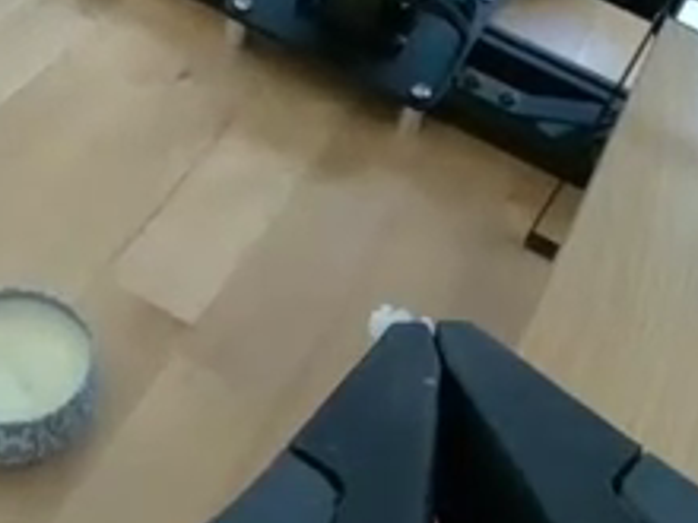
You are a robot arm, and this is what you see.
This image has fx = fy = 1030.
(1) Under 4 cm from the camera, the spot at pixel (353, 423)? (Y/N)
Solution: N
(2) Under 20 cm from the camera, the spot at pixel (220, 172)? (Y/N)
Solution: N
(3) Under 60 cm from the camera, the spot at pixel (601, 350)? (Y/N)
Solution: Y
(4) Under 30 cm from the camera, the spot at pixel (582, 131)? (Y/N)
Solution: N
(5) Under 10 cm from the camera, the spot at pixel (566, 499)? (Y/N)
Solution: Y
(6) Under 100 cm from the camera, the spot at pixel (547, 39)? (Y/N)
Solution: Y
